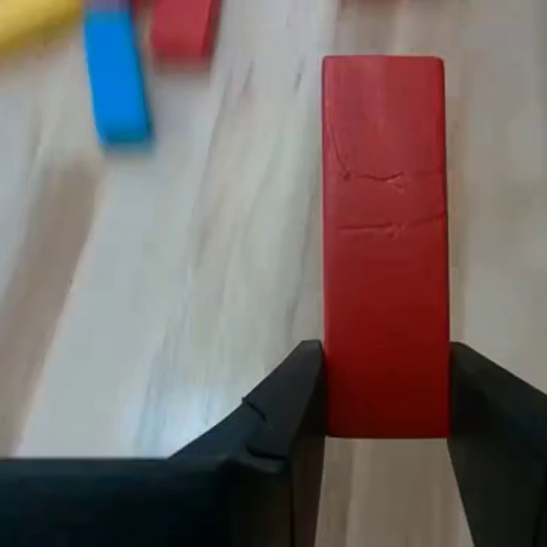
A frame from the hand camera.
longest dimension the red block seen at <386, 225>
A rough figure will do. roughly 7 cm
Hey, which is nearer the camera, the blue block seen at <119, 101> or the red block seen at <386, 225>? the red block
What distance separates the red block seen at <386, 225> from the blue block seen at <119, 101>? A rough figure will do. roughly 19 cm
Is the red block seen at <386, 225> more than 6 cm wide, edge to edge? no
